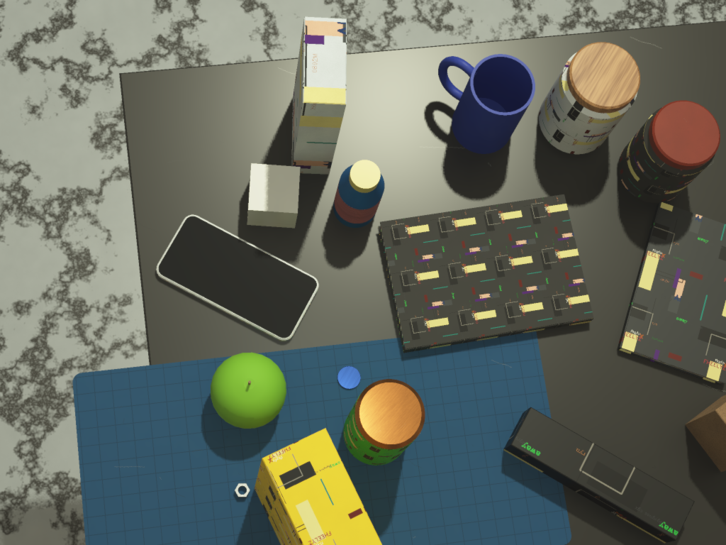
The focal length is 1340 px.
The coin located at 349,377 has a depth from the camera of 1.36 meters.
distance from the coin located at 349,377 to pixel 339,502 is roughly 0.27 meters
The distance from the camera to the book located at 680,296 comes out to 1.42 meters.
